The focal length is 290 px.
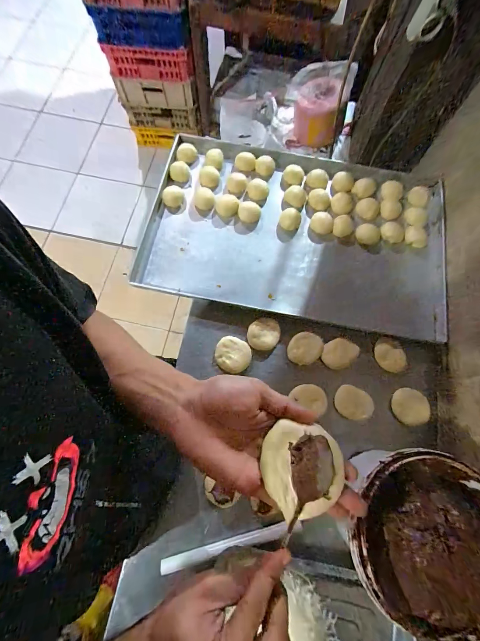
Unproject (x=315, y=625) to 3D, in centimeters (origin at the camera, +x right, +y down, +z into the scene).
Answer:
(12.5, 50.6, 47.8)

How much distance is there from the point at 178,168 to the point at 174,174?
2.0 centimetres

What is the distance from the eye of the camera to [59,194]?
1.801m

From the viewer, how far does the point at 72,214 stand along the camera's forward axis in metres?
1.647

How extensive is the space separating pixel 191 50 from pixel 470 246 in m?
1.457

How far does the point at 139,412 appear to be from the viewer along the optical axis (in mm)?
270

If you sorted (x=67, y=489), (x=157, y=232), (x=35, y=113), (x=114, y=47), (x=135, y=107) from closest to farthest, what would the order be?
(x=67, y=489)
(x=157, y=232)
(x=114, y=47)
(x=135, y=107)
(x=35, y=113)

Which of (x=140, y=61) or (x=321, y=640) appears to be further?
(x=140, y=61)

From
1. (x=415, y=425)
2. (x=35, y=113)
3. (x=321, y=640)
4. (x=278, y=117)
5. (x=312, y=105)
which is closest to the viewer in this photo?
(x=321, y=640)

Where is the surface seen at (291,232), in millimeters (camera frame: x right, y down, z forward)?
(125, -217, 707)

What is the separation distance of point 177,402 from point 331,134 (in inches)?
44.76

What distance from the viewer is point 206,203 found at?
72.6 cm

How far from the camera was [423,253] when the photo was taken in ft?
2.322

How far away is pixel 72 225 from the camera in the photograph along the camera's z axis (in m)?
1.631

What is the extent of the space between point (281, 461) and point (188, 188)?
2.348ft

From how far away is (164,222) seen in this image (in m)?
0.717

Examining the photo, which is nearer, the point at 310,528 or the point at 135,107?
the point at 310,528

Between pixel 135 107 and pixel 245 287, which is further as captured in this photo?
pixel 135 107

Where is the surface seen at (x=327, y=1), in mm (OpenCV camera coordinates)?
(355, -1294, 1171)

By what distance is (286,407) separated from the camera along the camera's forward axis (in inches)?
10.28

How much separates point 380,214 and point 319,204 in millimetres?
154

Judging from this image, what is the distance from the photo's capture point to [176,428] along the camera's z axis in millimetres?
250

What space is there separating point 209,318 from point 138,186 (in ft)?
4.763
